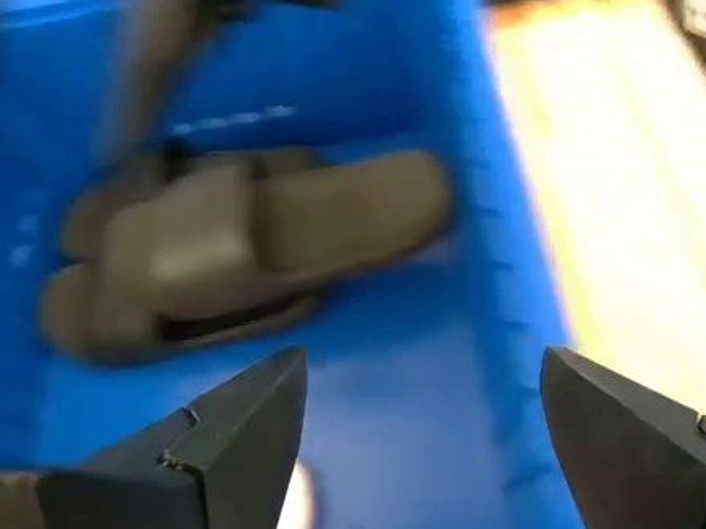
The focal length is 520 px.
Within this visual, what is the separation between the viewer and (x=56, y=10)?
41.2cm

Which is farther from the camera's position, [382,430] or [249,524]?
[382,430]

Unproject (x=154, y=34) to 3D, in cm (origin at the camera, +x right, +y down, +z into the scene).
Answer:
(-6.5, -7.6, 17.5)

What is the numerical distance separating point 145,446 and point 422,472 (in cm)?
36.7

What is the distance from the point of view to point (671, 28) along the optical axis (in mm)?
550

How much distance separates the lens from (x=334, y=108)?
0.49 metres

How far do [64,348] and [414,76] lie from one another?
39.5 centimetres

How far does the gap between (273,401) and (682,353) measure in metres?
0.43

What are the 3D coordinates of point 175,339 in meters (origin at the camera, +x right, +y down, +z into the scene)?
(-0.150, 0.063, 0.444)

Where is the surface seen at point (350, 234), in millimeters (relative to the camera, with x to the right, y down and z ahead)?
(-1, -22, 386)

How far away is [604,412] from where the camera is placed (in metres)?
0.08

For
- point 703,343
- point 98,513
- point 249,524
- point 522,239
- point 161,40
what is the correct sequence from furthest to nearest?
point 703,343 > point 522,239 > point 161,40 > point 249,524 > point 98,513

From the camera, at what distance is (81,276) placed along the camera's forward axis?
0.46 metres

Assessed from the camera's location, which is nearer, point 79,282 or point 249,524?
point 249,524

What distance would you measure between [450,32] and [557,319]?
0.630 ft

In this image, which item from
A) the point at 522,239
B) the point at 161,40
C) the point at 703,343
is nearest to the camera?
the point at 161,40

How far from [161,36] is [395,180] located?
0.762ft

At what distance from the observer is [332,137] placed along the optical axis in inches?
20.59

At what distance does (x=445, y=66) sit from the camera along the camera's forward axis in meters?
0.34

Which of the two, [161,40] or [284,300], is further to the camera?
[284,300]

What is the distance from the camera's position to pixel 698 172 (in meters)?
0.47

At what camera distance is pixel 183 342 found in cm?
44.5

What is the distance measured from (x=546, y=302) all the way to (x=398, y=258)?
0.523 feet
